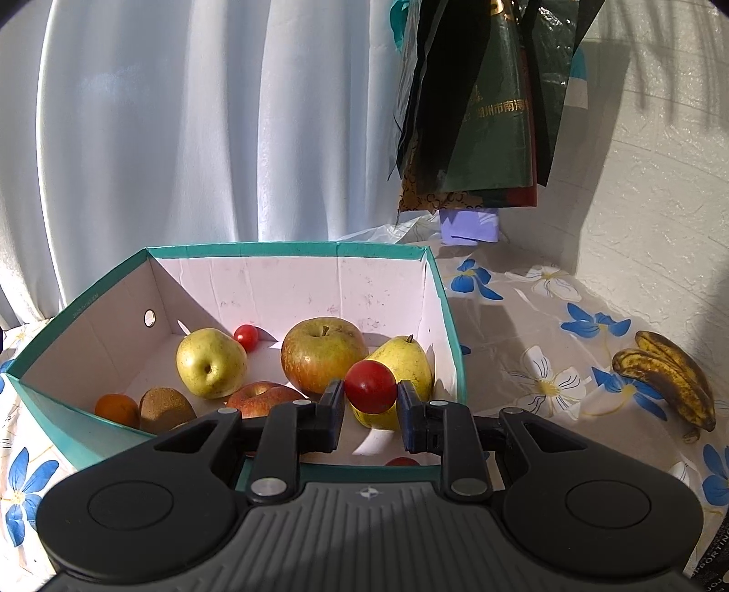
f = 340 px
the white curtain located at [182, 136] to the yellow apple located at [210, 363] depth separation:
5.6 inches
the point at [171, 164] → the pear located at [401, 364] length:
16.9 inches
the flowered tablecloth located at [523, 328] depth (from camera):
14.2 inches
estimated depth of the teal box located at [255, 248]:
11.5 inches
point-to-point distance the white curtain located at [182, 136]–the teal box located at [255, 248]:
10.5 inches
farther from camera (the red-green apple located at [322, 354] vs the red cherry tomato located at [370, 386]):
the red-green apple
